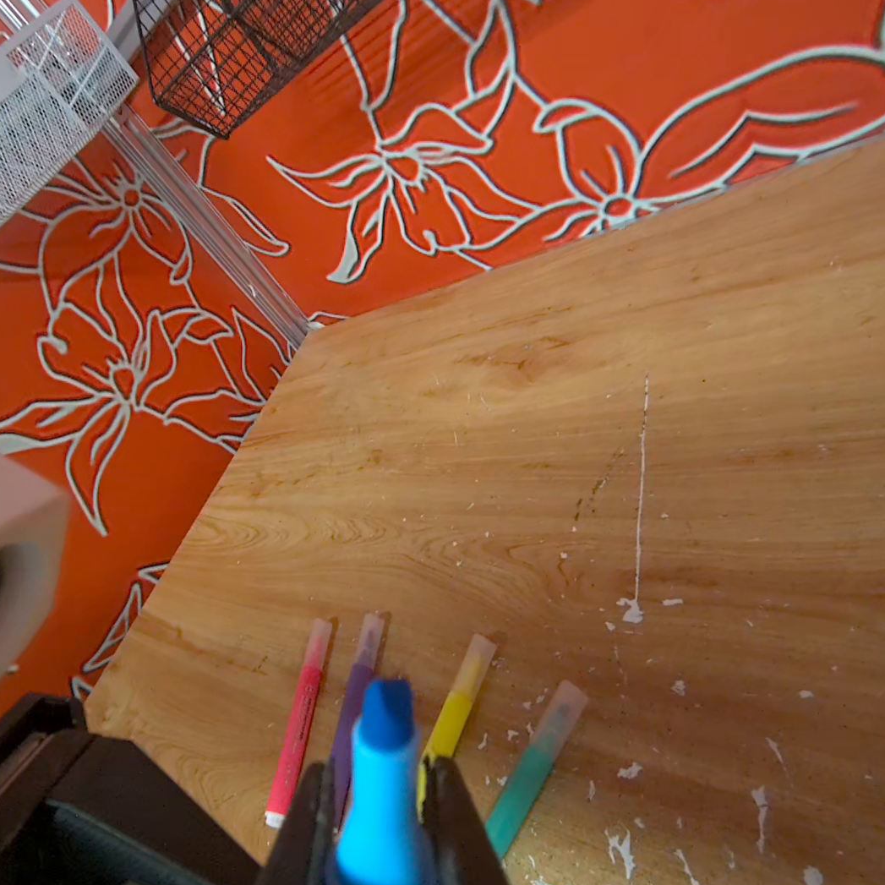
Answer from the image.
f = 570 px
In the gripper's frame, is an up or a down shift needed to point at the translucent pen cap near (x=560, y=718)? The gripper should go down.
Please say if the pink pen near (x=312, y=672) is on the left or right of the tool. Left for the pink pen near (x=312, y=672).
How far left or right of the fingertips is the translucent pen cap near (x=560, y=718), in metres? 0.091 metres right, roughly.
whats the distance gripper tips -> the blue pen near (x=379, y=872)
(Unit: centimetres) 2.6 centimetres, roughly.
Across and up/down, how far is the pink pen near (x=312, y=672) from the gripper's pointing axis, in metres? Go 0.056 metres left and 0.232 metres down.
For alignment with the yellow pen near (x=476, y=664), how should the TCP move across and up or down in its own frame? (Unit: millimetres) You'd move 55 millimetres right and 168 millimetres down.
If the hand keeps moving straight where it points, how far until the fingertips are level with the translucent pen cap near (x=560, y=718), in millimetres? Approx. 150 millimetres.
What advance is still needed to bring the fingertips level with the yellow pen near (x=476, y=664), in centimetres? I'd say 19.9 centimetres.
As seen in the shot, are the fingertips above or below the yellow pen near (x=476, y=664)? The fingertips appear below the yellow pen near (x=476, y=664) in the shot.
